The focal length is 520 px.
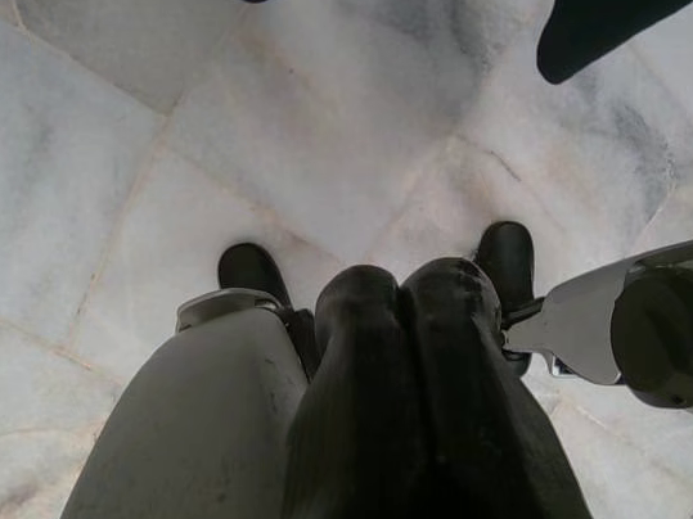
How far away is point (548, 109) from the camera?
24.69 inches

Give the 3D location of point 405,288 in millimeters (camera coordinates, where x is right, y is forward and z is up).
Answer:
(11, 93, -5)

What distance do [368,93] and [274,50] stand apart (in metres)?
0.114

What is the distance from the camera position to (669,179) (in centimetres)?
65.4

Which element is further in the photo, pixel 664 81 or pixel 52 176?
pixel 664 81

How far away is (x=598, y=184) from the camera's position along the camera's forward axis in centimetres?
64.4

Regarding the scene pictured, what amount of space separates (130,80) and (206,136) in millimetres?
97

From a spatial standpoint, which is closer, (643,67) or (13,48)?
(13,48)

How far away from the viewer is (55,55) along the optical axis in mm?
555

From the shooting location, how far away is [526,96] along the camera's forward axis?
0.623 meters

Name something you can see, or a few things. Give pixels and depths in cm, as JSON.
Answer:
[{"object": "marble floor", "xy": [139, 181], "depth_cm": 57.7}]

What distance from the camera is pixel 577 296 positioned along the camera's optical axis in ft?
1.278

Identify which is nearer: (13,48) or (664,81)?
(13,48)

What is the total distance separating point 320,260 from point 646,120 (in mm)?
443

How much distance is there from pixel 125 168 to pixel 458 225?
1.262 feet

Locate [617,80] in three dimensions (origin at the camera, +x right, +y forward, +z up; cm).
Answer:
(33.3, 63.5, 22.0)

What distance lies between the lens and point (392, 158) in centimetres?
61.0

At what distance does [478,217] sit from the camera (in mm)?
629
